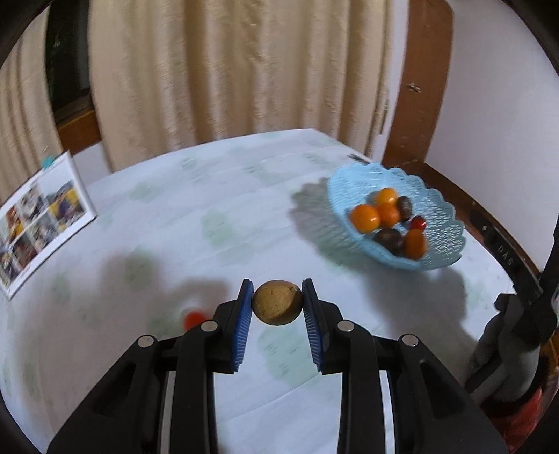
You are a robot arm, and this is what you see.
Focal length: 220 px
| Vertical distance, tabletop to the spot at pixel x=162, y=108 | 10.3 centimeters |
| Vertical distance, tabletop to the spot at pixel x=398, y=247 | 2.3 centimeters |
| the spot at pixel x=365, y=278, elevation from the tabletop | 0.0 centimeters |
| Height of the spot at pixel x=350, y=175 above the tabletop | 4.1 centimeters |
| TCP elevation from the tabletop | 8.5 centimeters |
